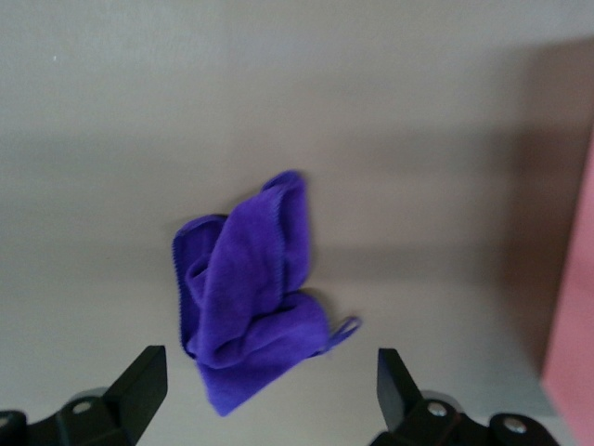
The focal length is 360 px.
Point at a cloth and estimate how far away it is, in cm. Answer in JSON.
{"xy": [251, 325], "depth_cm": 27.3}
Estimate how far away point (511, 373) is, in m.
0.331
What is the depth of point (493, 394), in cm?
34.2
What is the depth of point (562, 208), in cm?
27.1
